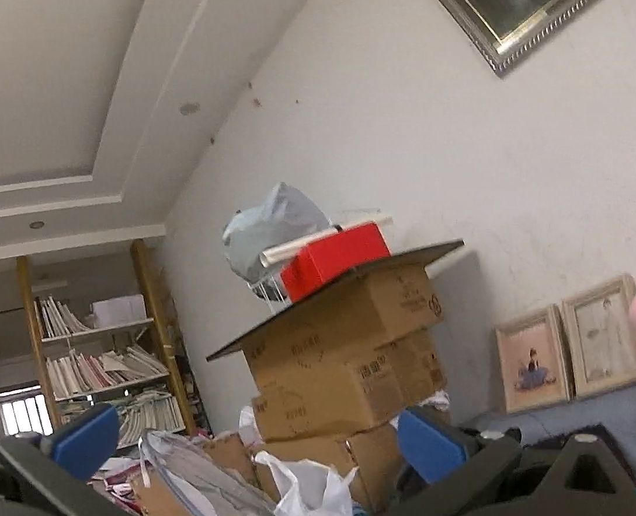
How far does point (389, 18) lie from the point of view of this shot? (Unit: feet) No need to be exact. 6
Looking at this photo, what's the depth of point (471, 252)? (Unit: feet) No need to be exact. 5
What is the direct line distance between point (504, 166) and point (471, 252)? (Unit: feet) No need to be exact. 1
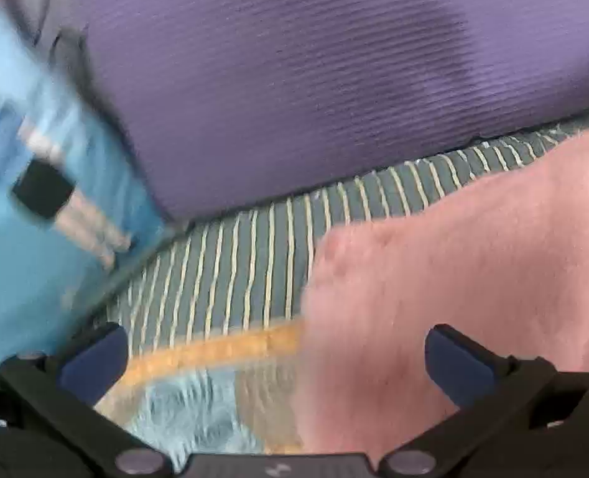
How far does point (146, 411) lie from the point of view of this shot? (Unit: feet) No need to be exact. 1
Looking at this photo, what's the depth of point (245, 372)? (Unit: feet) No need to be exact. 1
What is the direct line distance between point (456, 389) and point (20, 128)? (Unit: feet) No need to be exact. 1
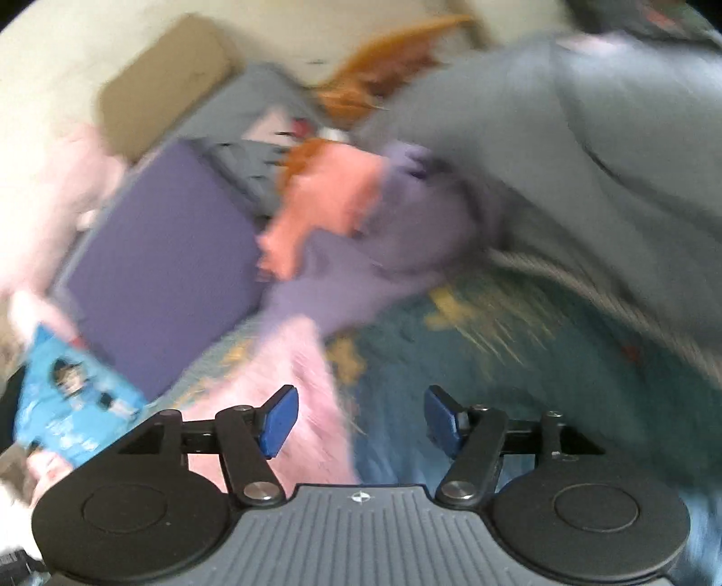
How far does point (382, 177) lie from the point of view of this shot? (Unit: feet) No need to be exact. 1
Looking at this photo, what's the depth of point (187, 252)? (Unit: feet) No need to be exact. 2
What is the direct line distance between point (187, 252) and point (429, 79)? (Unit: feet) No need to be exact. 2
